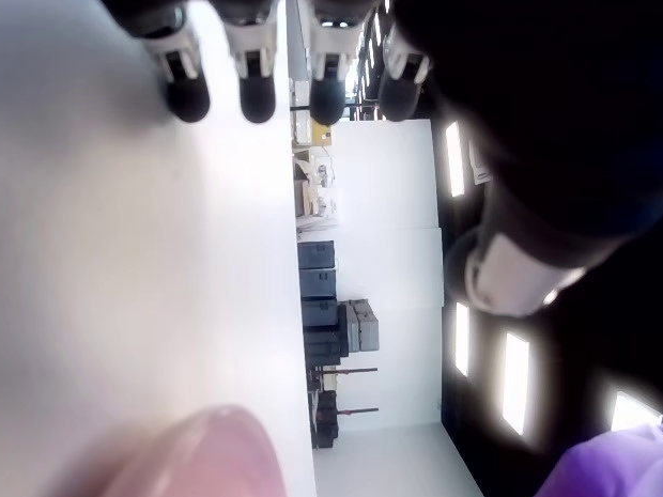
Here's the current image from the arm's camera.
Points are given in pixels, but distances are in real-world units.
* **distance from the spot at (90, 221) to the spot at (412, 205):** 3.20 metres
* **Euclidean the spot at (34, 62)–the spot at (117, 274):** 0.05 metres
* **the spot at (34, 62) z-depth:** 0.05 metres
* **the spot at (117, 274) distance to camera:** 0.08 metres
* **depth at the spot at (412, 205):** 3.19 metres
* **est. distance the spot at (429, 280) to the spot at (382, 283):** 0.35 metres
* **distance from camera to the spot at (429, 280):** 3.26 metres
